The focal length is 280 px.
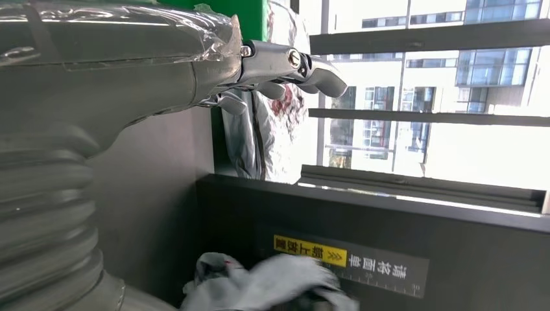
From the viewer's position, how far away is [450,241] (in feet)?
0.953

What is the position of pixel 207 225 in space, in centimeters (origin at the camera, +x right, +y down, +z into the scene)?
(-10.3, 10.3, 41.6)

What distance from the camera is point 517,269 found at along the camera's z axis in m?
0.274

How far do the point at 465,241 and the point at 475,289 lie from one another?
5.6 cm

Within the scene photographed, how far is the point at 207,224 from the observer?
1.364ft

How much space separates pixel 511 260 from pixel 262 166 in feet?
1.218

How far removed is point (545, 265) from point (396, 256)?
131 mm

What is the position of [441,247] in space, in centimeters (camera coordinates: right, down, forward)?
(17.6, 9.8, 29.5)

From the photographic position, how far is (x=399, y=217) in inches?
11.98

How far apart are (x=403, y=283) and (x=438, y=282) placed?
0.118ft

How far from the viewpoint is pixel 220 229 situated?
0.408m

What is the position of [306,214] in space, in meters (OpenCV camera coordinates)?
(0.037, 0.072, 0.347)

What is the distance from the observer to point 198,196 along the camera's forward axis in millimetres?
413

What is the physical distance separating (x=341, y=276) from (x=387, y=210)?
10.6 cm

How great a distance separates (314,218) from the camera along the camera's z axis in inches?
13.55

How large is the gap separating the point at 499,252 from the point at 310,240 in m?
0.197

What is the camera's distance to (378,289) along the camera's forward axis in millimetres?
331

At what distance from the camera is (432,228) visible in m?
0.294
